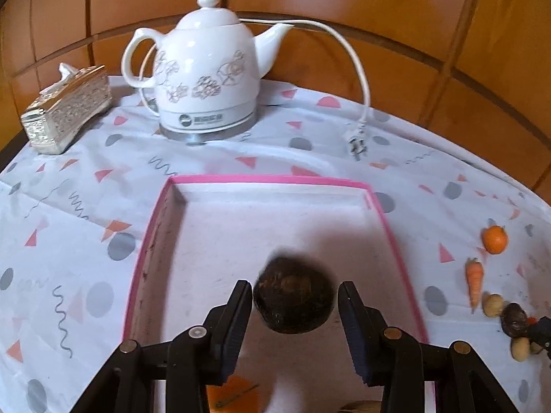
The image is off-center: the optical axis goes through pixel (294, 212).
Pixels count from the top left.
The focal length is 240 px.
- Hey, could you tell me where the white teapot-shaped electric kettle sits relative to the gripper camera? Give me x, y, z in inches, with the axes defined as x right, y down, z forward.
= [-3.7, -6.9, 8.4]
